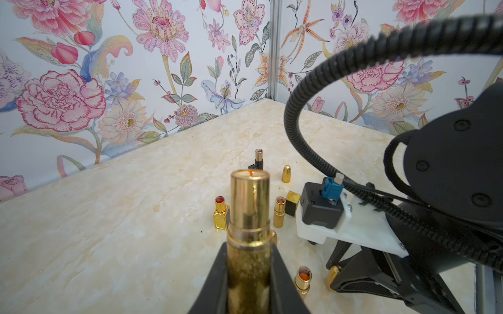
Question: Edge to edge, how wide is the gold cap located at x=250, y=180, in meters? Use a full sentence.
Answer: The gold cap located at x=250, y=180 is roughly 0.016 meters across.

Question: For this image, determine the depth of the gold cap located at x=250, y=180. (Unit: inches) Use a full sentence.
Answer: The gold cap located at x=250, y=180 sits 2.8 inches from the camera.

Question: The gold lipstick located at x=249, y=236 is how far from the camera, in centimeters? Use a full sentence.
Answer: The gold lipstick located at x=249, y=236 lies at roughly 7.2 centimeters from the camera.

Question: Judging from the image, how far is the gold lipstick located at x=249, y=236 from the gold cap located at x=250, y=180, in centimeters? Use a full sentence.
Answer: The distance from the gold lipstick located at x=249, y=236 to the gold cap located at x=250, y=180 is 2.2 centimeters.

